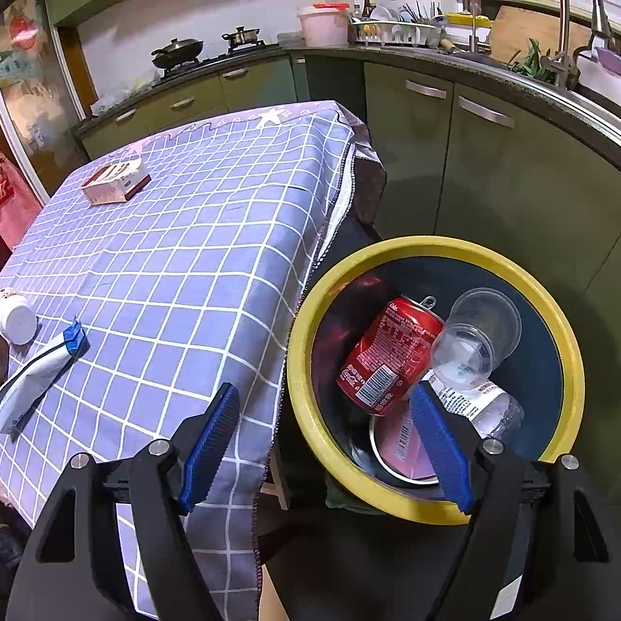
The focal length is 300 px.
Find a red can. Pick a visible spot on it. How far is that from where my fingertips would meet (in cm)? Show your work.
Where the fingertips would meet: pixel (324, 396), depth ≈ 12.9 cm
Red can: pixel (385, 353), depth ≈ 26.7 cm
Forward = object depth − fingertip depth = 26.7 − 12.9 = 13.8 cm
Right of the fingertips ≈ 5.8 cm
Down from the fingertips ≈ -0.1 cm
Distance = √(forward² + right² + down²) = √(13.8² + 5.8² + (-0.1)²) = 15.0 cm
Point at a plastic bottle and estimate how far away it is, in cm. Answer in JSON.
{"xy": [490, 406], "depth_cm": 20.3}
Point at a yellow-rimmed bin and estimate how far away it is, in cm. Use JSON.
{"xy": [572, 373], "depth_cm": 16.4}
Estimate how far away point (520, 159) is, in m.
0.36
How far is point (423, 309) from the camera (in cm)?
25.4
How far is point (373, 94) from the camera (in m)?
0.68
